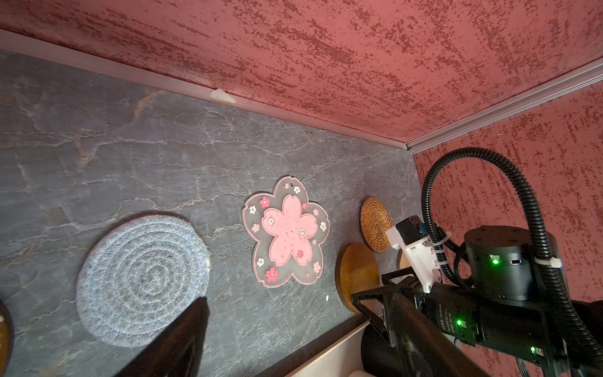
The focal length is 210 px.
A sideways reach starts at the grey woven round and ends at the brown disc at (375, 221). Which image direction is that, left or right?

Right

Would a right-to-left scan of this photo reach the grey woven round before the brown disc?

No

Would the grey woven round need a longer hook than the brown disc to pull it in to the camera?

No

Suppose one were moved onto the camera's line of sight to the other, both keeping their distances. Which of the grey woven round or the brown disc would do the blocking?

The grey woven round

